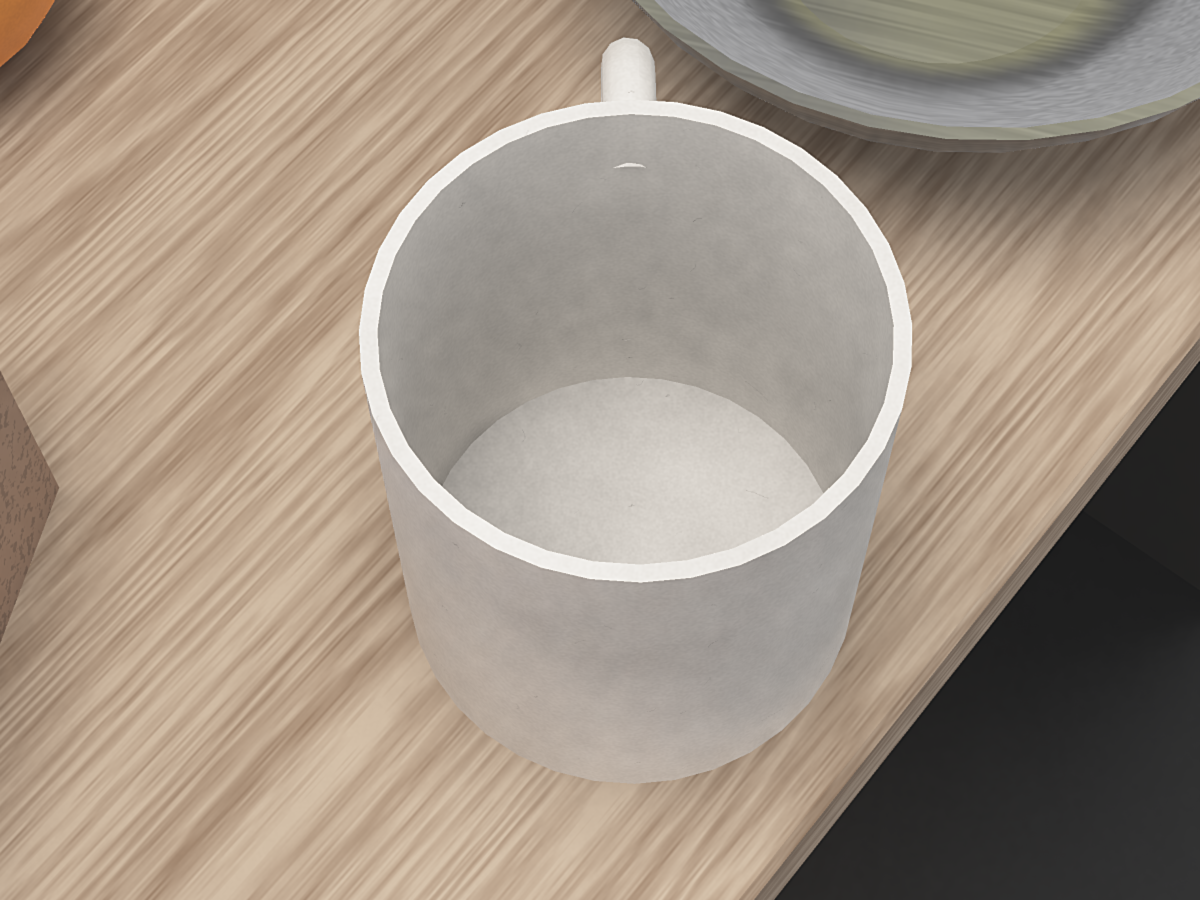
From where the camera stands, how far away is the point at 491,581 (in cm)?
36.5

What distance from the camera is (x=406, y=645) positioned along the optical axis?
0.450 metres

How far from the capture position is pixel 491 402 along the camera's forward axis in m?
0.460

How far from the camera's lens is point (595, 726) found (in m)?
0.410

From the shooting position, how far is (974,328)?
1.583 feet

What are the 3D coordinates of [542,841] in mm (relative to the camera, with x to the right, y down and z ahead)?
(-11, 75, 432)

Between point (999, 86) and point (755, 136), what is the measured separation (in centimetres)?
13.7

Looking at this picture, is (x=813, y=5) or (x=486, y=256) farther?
(x=813, y=5)

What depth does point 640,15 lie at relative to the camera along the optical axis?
0.520 m

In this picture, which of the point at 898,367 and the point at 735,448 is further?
the point at 735,448

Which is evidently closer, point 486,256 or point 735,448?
point 486,256

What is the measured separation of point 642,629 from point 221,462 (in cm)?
13.6

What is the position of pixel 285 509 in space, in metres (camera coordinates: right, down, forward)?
(-0.065, 0.012, 0.464)

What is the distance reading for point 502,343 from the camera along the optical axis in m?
0.443

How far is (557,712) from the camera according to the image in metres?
0.408

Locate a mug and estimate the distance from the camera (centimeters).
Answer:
[633,421], 46.8 centimeters

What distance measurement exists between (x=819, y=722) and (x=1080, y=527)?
105.7 cm

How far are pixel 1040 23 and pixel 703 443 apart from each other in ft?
0.437
